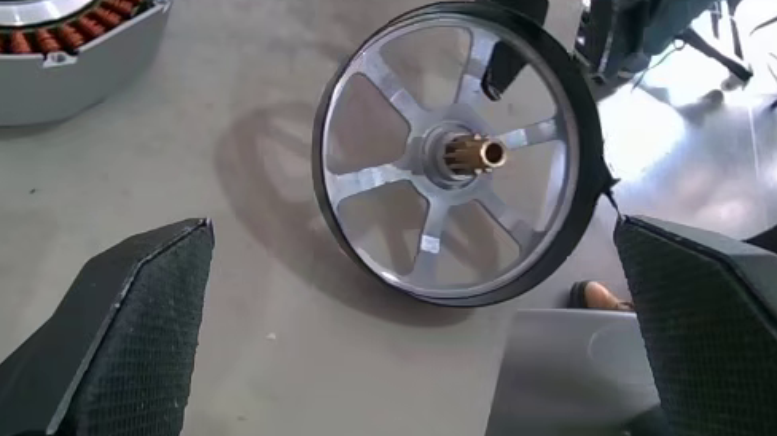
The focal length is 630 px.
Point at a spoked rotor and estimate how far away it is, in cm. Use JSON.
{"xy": [456, 194], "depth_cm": 20.1}
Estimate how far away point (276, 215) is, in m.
0.181
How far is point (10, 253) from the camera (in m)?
0.142
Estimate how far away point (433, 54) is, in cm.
25.7
